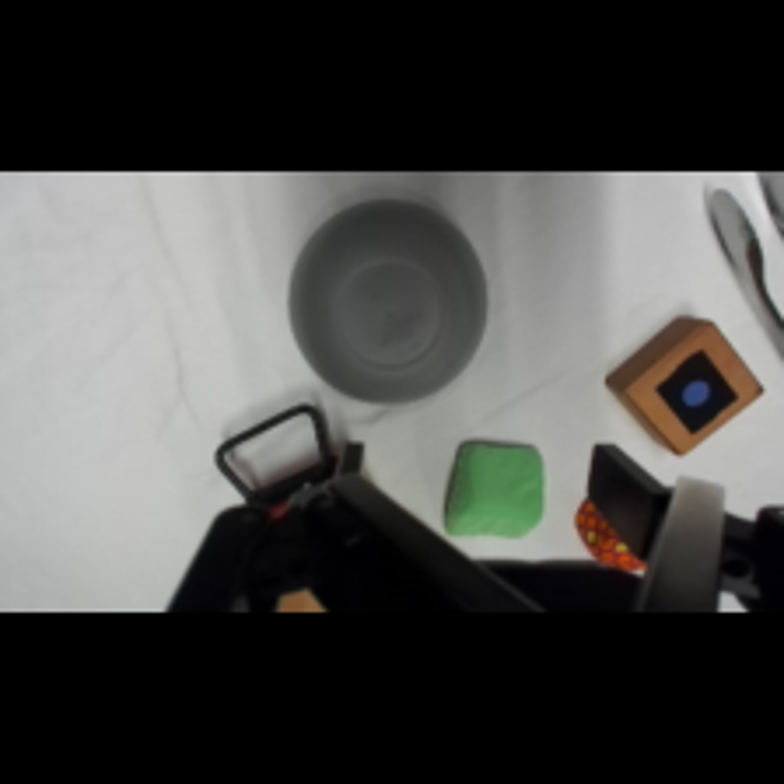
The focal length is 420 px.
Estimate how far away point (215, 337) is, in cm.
37.7
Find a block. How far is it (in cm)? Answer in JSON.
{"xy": [684, 386], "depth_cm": 36.1}
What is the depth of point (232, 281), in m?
0.36
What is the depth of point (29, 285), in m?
0.36
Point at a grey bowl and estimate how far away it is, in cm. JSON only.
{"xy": [386, 302], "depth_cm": 31.1}
